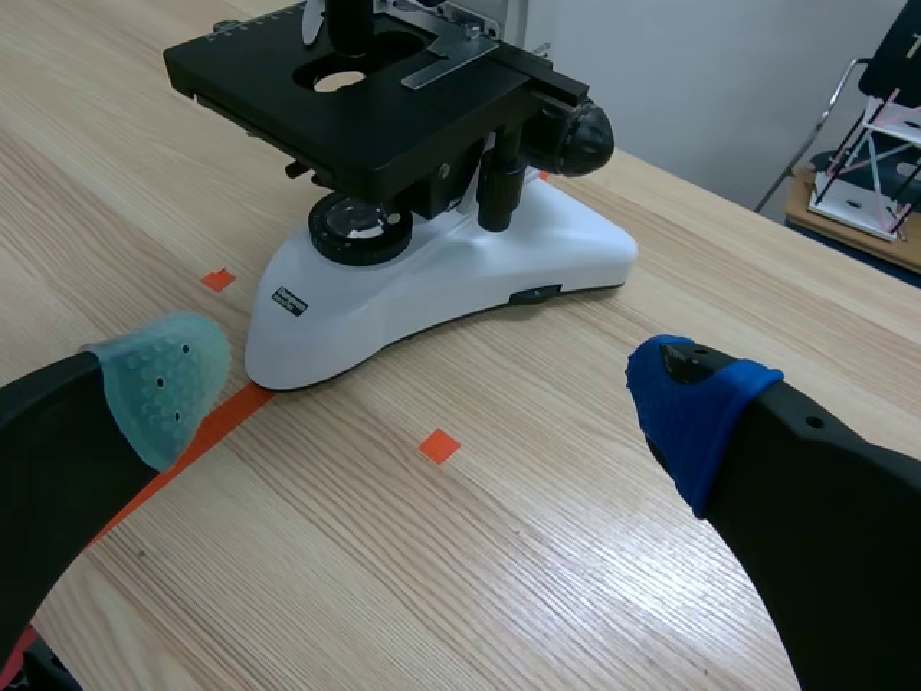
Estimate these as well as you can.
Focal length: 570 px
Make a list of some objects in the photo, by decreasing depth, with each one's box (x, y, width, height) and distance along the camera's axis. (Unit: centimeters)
white metal stand: [809, 89, 112, 153]; 104.6 cm
orange tape strip: [201, 268, 35, 24]; 42.4 cm
orange tape strip: [95, 383, 178, 157]; 36.3 cm
orange tape square: [419, 429, 41, 36]; 35.7 cm
black and white microscope: [164, 0, 472, 390]; 24.4 cm

